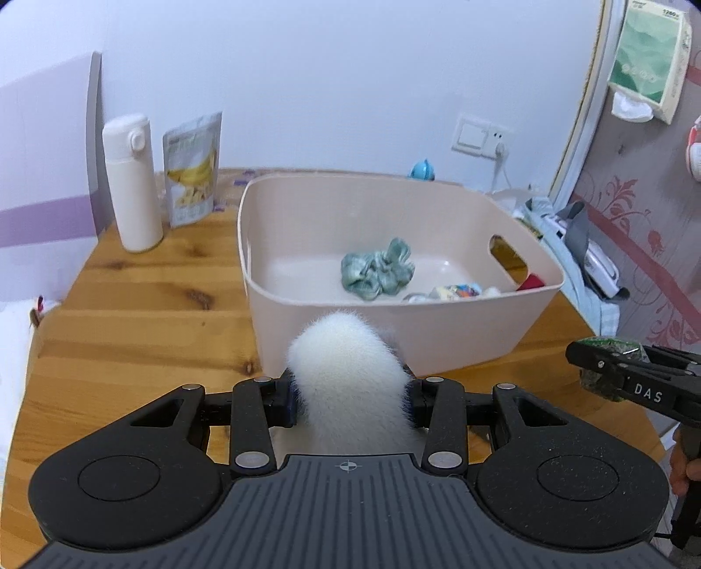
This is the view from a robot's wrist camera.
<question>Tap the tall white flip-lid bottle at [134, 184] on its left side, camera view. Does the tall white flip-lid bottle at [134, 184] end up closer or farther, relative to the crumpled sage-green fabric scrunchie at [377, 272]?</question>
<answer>Closer.</answer>
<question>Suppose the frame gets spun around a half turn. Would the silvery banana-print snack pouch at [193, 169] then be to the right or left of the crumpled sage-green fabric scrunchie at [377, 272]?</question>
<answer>Right.</answer>
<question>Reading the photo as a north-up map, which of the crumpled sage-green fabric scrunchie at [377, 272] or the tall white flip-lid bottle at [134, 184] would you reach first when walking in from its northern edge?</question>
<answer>The tall white flip-lid bottle.</answer>
